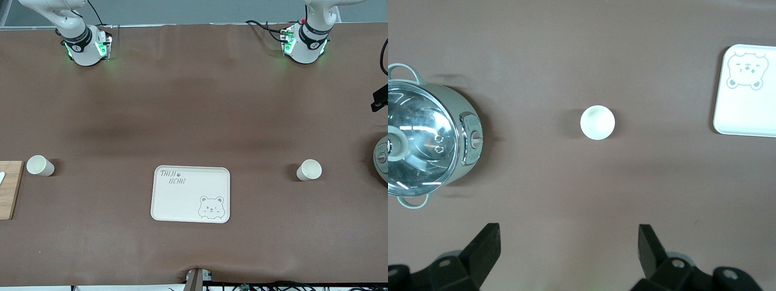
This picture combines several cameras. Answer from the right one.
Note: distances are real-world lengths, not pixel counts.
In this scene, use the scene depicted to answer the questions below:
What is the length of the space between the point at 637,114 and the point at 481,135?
38.7cm

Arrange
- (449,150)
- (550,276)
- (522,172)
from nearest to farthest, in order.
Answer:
(449,150)
(522,172)
(550,276)

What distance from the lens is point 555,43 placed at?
574mm

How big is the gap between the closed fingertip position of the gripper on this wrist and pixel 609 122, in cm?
40.1

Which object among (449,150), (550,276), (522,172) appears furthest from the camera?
(550,276)

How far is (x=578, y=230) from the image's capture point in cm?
65.8

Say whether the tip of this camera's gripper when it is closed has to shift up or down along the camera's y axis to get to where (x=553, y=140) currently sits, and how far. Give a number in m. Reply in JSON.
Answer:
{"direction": "up", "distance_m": 0.081}

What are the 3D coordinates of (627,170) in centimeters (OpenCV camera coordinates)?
(11.6, 6.0, 62.9)

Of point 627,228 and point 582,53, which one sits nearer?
point 582,53

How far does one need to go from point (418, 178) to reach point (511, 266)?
0.351 metres

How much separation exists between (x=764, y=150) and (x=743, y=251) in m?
0.299

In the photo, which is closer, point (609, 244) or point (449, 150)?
point (449, 150)

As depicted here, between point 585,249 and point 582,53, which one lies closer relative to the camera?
point 582,53

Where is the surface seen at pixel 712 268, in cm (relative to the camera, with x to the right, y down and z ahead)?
(37.7, 35.4, 68.2)

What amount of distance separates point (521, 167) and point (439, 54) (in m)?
0.345

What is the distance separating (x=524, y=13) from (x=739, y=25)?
526mm

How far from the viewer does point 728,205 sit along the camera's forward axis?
65.0 centimetres

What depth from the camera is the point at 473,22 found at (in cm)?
56.5

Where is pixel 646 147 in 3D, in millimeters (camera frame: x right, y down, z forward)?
(165, -1, 620)

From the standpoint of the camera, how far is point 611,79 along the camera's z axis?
59.0 cm

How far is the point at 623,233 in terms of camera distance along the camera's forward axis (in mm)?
660

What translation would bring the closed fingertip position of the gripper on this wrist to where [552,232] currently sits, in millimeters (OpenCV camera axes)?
(-78, 175, 494)

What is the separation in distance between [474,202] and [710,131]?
26.13 inches

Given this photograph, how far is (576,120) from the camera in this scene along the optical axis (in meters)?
0.606

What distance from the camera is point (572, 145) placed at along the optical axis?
24.30 inches

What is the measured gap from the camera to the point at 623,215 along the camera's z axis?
2.136 feet

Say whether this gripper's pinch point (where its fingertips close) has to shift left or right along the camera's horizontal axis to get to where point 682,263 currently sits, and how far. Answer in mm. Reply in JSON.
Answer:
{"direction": "right", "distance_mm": 55}
